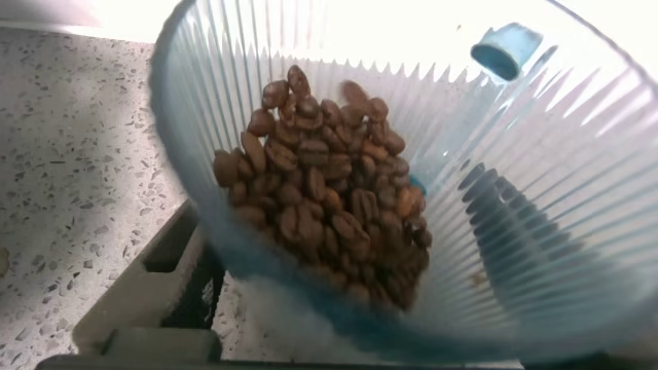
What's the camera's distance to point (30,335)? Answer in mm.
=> That's 117 millimeters.
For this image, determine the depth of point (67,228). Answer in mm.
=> About 138 millimeters from the camera.
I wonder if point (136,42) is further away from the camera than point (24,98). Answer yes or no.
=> Yes.
